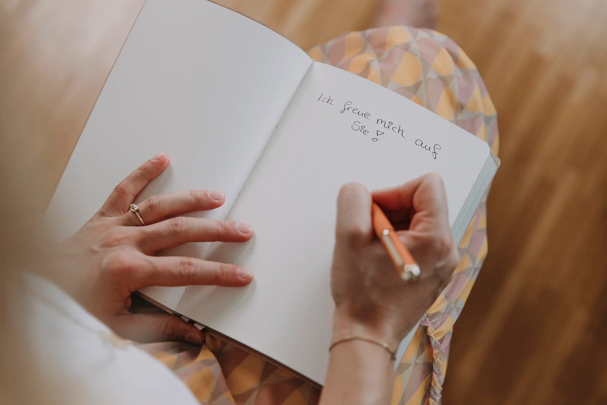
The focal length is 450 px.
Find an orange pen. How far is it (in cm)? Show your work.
Pixel: (394, 246)
Opposite edges: (371, 206), (415, 282)
Apparent size = √((415 − 371)² + (282 − 206)²) = 88 px
Real size ≈ 5.4 cm
Distance = focal length × real size ÷ apparent size = 450 × 5.4 ÷ 88 = 27.6 cm
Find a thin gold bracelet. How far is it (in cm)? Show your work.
Pixel: (366, 340)
Opposite edges: (334, 341), (395, 351)
Apparent size = √((395 − 334)² + (351 − 341)²) = 62 px
Real size ≈ 4.2 cm
Distance = focal length × real size ÷ apparent size = 450 × 4.2 ÷ 62 = 30.5 cm
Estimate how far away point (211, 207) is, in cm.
37.7
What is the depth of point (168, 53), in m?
0.403
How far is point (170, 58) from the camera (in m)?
0.403
